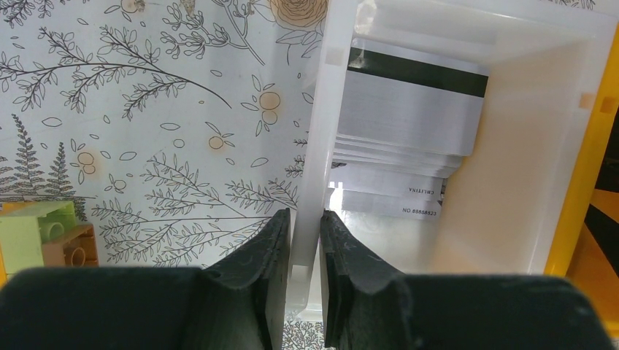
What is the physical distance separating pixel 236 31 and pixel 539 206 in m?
0.186

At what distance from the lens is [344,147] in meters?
0.190

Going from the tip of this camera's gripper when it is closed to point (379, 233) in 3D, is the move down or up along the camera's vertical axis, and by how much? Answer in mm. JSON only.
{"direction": "down", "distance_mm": 20}

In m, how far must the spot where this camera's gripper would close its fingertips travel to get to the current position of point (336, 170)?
0.059

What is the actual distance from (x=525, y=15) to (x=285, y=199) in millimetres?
155

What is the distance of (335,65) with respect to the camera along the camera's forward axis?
0.119 m

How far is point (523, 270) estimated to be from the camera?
0.151m

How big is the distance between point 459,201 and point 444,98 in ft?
0.219

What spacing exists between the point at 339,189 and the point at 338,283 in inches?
5.48

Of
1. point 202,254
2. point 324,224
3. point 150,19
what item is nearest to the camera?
point 324,224

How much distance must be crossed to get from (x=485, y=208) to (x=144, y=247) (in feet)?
0.696

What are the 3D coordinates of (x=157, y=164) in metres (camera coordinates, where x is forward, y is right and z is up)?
(0.194, -0.096, 0.009)

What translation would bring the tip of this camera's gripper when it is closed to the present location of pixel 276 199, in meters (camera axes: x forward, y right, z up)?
(0.058, -0.021, 0.005)

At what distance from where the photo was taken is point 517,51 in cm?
15.7

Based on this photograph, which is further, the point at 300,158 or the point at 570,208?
the point at 300,158

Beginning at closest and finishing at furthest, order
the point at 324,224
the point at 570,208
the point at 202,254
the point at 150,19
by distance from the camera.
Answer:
the point at 324,224, the point at 570,208, the point at 150,19, the point at 202,254

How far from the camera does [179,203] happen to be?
0.200m

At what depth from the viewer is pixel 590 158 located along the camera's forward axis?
0.450ft

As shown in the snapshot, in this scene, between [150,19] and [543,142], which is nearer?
[543,142]

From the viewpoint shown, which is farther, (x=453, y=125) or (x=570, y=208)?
(x=453, y=125)

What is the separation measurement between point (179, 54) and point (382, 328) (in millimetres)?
193

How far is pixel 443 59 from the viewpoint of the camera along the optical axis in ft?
0.586

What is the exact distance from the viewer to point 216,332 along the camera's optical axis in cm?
3.9

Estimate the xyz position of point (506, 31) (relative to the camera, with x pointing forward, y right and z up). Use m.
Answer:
(0.141, 0.089, 0.067)

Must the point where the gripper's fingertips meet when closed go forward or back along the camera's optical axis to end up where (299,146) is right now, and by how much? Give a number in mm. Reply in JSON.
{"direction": "forward", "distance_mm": 53}

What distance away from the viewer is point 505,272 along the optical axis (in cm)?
16.3

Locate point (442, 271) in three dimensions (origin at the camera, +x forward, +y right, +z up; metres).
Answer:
(0.212, 0.089, -0.063)
